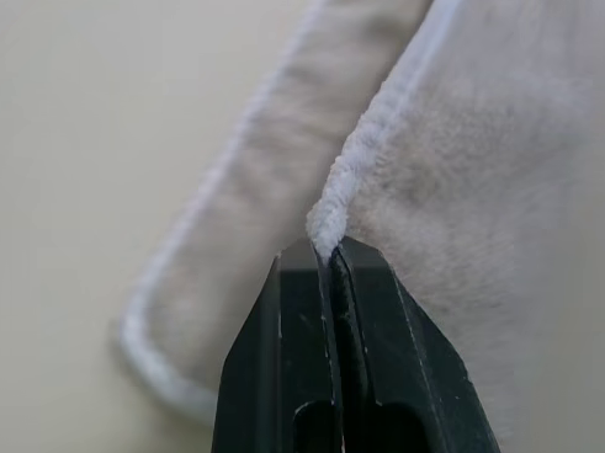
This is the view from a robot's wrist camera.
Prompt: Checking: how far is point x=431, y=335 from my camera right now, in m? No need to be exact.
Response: Point x=431, y=335 sits about 0.07 metres away.

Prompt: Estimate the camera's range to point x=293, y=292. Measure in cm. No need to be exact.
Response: Point x=293, y=292 sits about 7 centimetres away.

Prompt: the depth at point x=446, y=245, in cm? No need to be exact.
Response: 11 centimetres.

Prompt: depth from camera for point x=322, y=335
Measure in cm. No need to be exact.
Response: Somewhere near 7 centimetres.

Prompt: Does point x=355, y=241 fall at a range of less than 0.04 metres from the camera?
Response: No

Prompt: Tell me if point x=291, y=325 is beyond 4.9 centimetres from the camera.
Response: Yes

